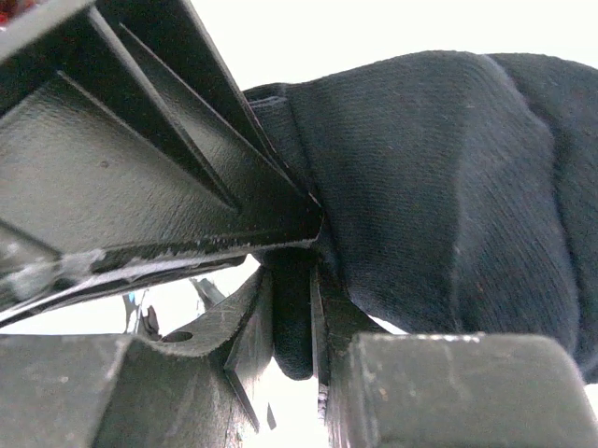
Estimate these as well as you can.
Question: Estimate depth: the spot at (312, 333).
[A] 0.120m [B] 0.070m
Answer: A

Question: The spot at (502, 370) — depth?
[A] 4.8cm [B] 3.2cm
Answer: B

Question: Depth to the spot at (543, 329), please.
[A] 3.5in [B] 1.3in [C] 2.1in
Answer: A

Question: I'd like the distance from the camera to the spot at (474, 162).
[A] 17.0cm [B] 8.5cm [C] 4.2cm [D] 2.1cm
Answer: B

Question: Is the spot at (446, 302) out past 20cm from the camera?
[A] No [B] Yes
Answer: A

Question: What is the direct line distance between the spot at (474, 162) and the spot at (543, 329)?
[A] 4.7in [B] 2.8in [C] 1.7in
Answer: C

